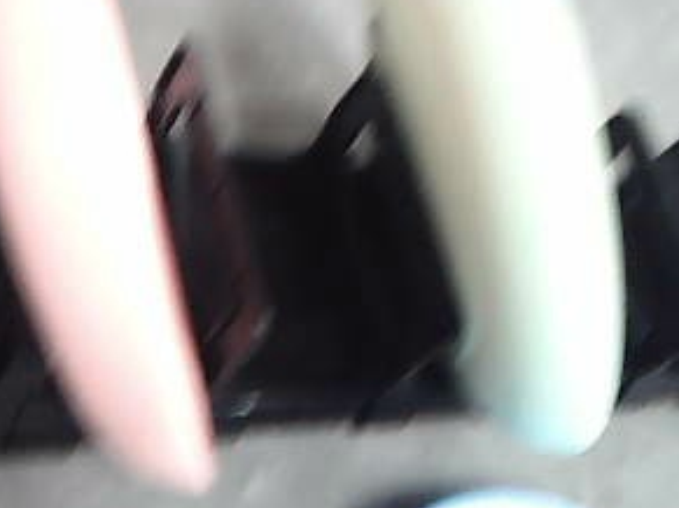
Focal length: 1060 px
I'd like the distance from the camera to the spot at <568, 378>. Roughly 30.6 cm.
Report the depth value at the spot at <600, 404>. Roughly 31.5 cm.
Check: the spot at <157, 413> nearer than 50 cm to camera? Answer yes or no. Yes.
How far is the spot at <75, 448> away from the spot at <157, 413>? Roughly 12.0 cm.
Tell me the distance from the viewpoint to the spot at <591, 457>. Roughly 47.1 cm.
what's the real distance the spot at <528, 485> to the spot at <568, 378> Roughly 14.9 cm.
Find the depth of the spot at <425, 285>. Roughly 35.9 cm.
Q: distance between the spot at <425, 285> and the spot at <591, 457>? Roughly 16.0 cm.
